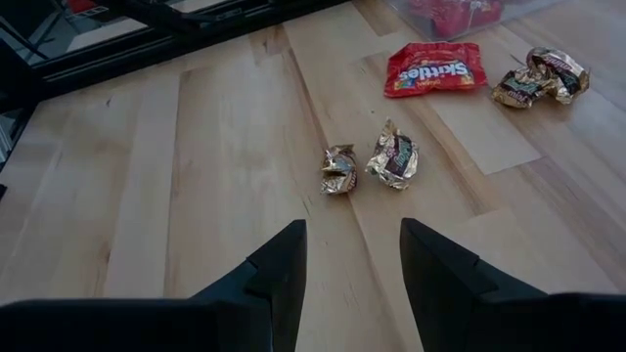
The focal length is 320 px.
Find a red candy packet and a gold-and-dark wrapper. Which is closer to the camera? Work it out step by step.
Red candy packet: at (428, 66), depth ≈ 28.0 cm
Gold-and-dark wrapper: at (392, 164), depth ≈ 21.6 cm
Compare the depths: 21.6 < 28.0
Closer to the camera: gold-and-dark wrapper
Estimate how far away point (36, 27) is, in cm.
265.0
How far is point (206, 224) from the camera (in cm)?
23.8
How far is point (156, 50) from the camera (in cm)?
40.1
